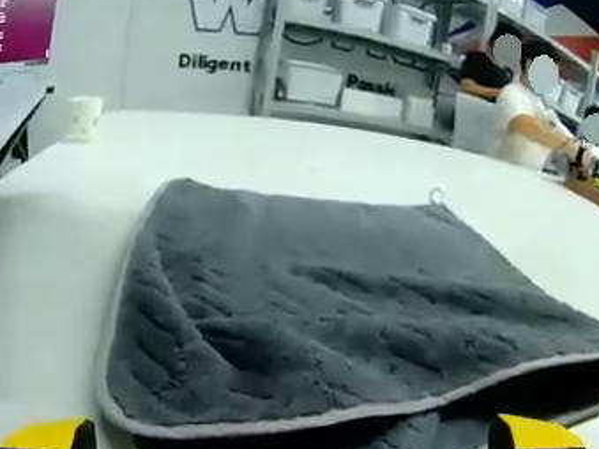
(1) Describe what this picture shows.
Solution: A fluffy dark grey cloth with a lighter edge lies on a white table, with yellow gripper tips at the bottom corners, shelves of white bins behind, and people at the right.
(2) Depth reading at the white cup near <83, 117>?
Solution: Roughly 57.7 cm.
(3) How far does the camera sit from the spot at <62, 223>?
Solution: Roughly 30.4 cm.
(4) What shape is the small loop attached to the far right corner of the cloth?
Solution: The loop is round, like a small ring.
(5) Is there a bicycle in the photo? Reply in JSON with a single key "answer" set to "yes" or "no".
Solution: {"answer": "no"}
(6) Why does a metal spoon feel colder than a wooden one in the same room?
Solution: Metal conducts heat away from your hand faster than wood does, so it feels colder.
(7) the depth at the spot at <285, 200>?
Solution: Roughly 43.0 cm.
